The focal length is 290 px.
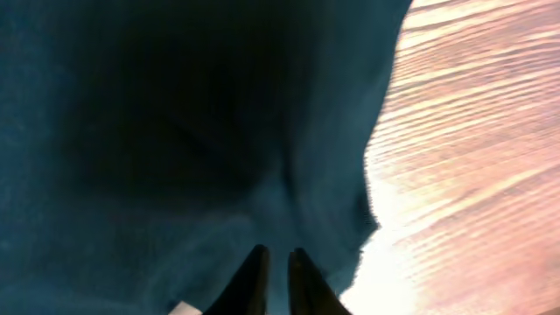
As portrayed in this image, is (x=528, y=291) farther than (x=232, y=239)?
Yes

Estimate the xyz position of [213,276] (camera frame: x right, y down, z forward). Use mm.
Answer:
(-45, 79, 190)

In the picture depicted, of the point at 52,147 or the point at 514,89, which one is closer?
the point at 52,147

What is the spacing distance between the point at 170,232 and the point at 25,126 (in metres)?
0.089

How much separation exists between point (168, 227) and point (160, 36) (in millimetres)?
105

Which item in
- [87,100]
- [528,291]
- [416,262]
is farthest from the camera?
[528,291]

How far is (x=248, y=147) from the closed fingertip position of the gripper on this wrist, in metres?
0.075

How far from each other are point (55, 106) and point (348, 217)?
0.176 metres

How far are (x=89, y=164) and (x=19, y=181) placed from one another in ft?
0.119

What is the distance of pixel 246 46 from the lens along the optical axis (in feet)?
0.446

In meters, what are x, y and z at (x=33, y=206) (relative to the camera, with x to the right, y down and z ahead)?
(-0.133, 0.026, 0.151)

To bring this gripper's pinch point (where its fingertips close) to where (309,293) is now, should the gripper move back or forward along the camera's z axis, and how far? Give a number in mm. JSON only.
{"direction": "back", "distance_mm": 33}

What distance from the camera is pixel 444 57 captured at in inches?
6.18

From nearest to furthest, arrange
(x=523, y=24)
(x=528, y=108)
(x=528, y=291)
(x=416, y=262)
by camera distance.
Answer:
(x=523, y=24) → (x=528, y=108) → (x=416, y=262) → (x=528, y=291)

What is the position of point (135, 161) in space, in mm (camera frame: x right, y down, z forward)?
(-78, 2, 151)

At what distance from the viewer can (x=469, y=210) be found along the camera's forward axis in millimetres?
208

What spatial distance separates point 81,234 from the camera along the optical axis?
0.161 m

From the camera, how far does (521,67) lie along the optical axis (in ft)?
0.545

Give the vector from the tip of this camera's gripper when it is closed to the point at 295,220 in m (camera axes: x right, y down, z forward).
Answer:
(0.010, 0.007, 0.089)

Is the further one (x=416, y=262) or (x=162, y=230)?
(x=416, y=262)

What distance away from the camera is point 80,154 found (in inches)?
5.69

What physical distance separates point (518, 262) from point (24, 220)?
0.358m

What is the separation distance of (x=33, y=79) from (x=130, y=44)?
4.7cm

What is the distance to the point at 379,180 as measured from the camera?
185 mm

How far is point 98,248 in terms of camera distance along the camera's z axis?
6.54 inches

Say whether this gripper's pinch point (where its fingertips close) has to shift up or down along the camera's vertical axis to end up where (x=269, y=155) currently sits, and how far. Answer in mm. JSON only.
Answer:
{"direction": "up", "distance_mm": 35}

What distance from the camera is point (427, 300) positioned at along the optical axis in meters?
0.244
